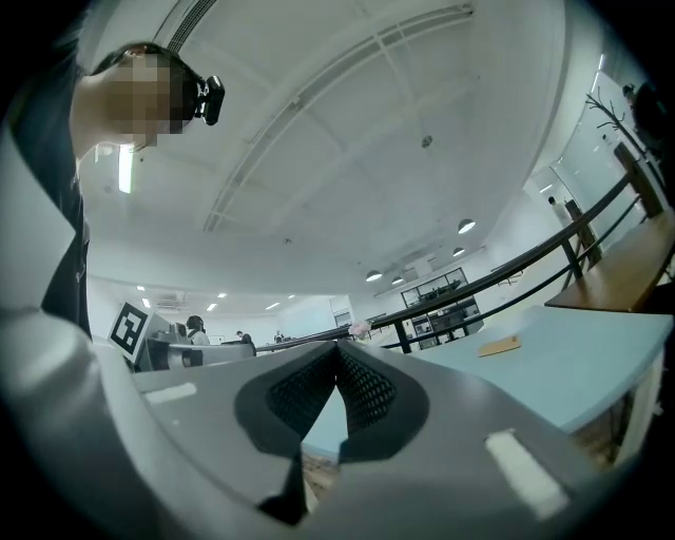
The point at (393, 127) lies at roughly 2.24 m from the camera.
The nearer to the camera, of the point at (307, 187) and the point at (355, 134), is the point at (355, 134).
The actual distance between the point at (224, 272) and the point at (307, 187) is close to 2.65 m.
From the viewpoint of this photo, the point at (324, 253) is 5.22 m away.
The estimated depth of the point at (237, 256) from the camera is 3.43 m.
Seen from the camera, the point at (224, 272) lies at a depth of 3.19 m.
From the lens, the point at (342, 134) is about 2.26 m away.
